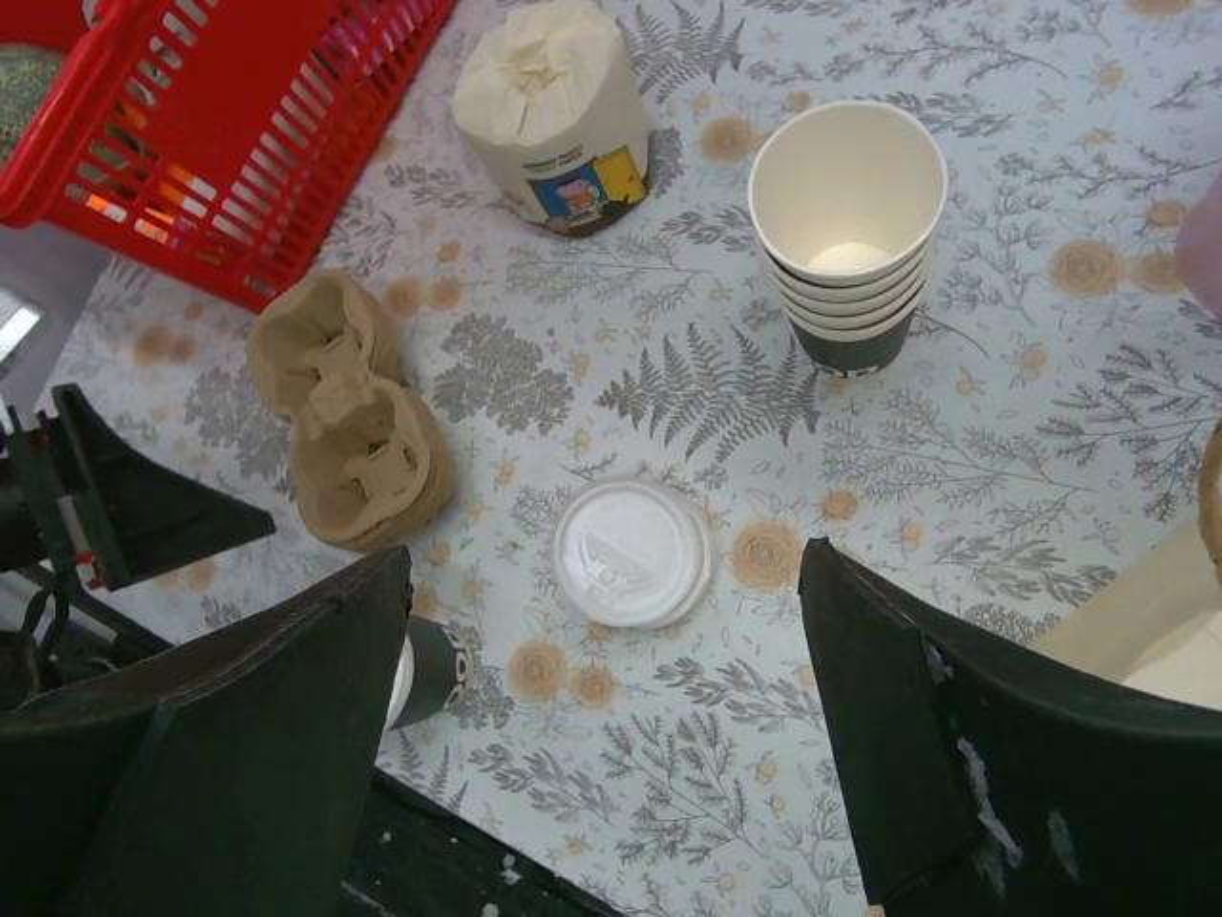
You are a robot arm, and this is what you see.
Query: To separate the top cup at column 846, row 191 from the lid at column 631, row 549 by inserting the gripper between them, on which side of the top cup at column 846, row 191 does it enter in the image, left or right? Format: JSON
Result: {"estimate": "left"}
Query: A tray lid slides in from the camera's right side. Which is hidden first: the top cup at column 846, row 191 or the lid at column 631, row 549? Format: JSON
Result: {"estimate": "the top cup"}
